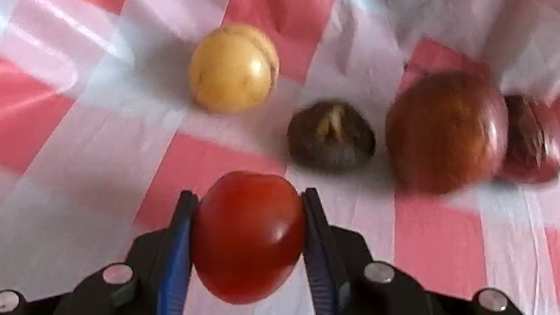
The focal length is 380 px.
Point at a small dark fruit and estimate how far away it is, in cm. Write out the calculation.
Pixel: (331, 135)
Opposite edges: (286, 136), (374, 136)
Size in pixels = 374 - 286 = 88 px
Physical size: about 4.3 cm
Distance = focal length * physical size / size in pixels = 380 * 4.3 / 88 = 18.6 cm
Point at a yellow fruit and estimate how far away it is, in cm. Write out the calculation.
Pixel: (233, 76)
Opposite edges: (233, 23), (233, 114)
Size in pixels = 114 - 23 = 91 px
Physical size: about 4.4 cm
Distance = focal length * physical size / size in pixels = 380 * 4.4 / 91 = 18.4 cm
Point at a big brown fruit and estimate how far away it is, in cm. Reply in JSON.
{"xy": [446, 130], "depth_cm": 15.1}
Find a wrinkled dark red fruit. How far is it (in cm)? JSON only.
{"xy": [532, 139], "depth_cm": 16.8}
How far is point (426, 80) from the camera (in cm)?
16.3
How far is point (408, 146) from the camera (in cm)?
16.5
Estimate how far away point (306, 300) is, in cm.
13.5
